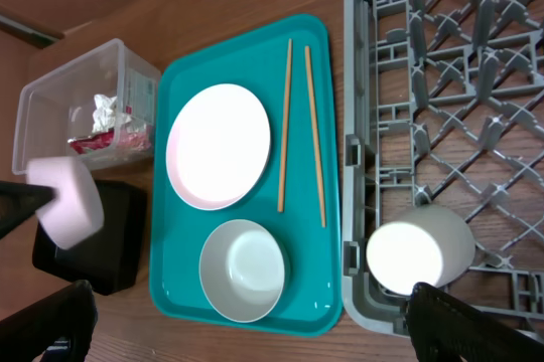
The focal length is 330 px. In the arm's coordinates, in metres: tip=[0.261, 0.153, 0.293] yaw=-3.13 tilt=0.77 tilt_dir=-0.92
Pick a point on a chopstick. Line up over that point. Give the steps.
Chopstick: pixel (307, 49)
Where the gripper would land: (389, 253)
Gap right in the picture ≈ -0.088 m
Gap up in the picture ≈ 0.265 m
Picture right, in the arm's axes = (cos(yaw), sin(yaw)) = (cos(-3.13), sin(-3.13)) = (-1.000, -0.012)
Picture up, in the arm's axes = (-sin(yaw), cos(yaw)) = (0.012, -1.000)
Move = gap right · picture right + gap up · picture up = -0.088 · (-1.000, -0.012) + 0.265 · (0.012, -1.000) = (0.091, -0.264) m
Goal = tip + move = (0.261, 0.153) + (0.091, -0.264) = (0.352, -0.111) m
Length of the move = √(0.091² + (-0.264)²) = 0.279 m
Lined up to begin with (within 0.02 m)? 0.279 ≥ 0.02, so no
